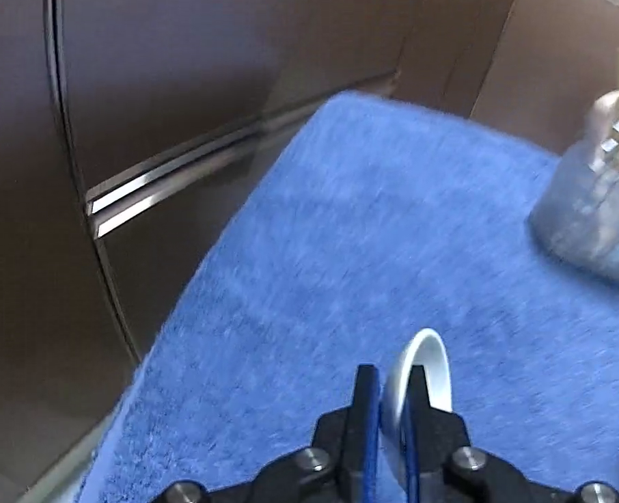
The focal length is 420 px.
(1) the depth at the surface at x=231, y=257? Use mm.
Solution: 266mm
(2) the depth at the surface at x=83, y=362? Use mm.
Solution: 422mm
(3) the depth at the surface at x=534, y=87? Use mm.
Solution: 1026mm
(4) the depth at the surface at x=538, y=63? Use mm.
Solution: 984mm
(5) the depth at the surface at x=377, y=154? Use mm.
Solution: 383mm
